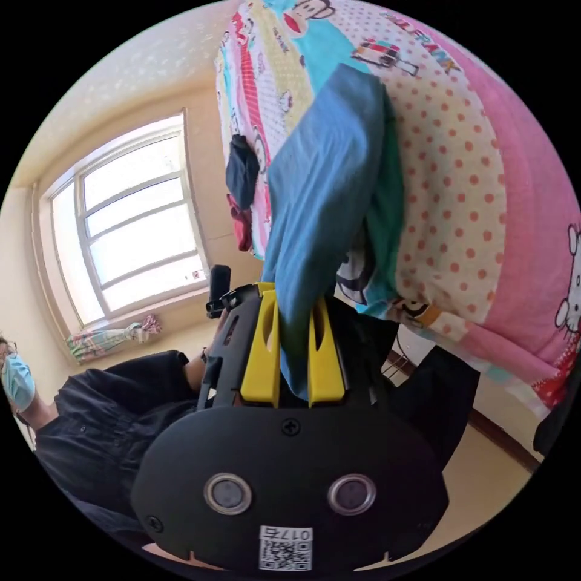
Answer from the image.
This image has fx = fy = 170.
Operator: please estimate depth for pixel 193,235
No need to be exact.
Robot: Its depth is about 142 centimeters.
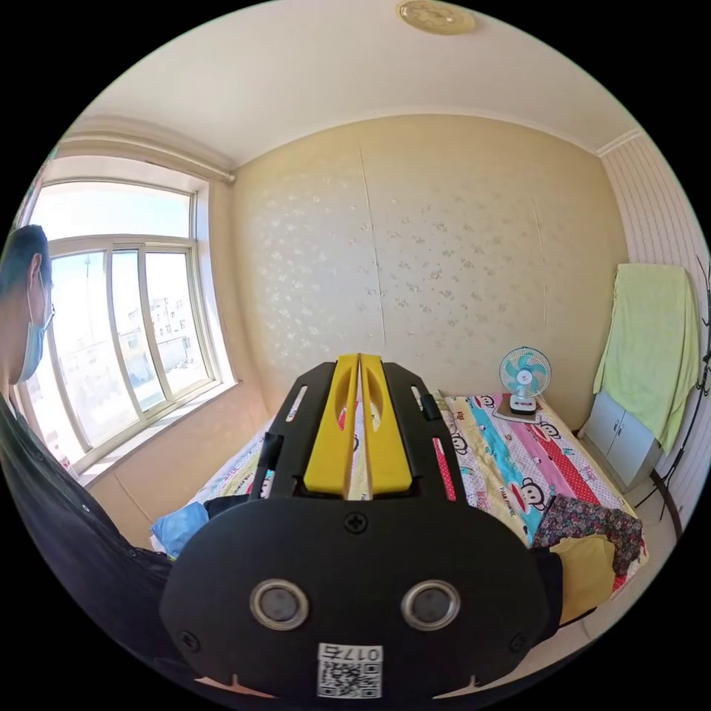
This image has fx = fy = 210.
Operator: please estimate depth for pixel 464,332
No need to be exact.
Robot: Its depth is about 141 centimeters.
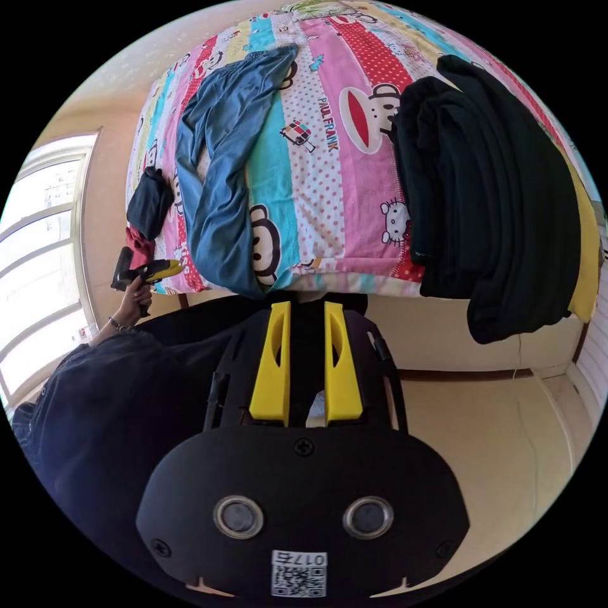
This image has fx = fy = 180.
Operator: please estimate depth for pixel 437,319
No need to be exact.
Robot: Its depth is about 71 centimeters.
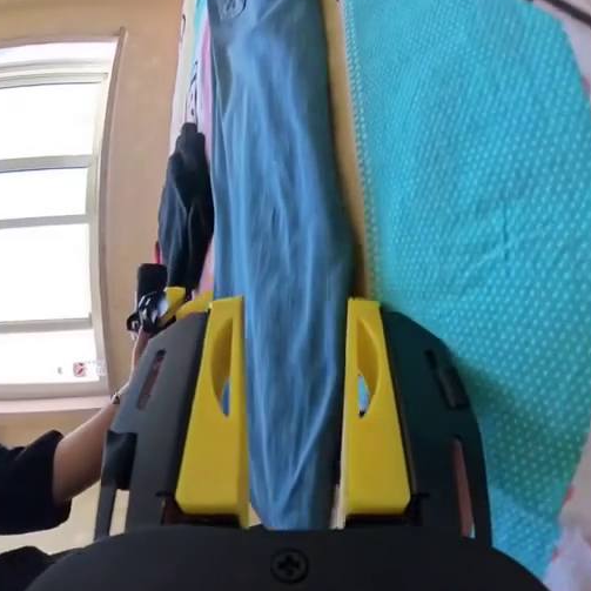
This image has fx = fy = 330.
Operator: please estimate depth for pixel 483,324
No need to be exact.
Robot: Its depth is about 9 centimeters.
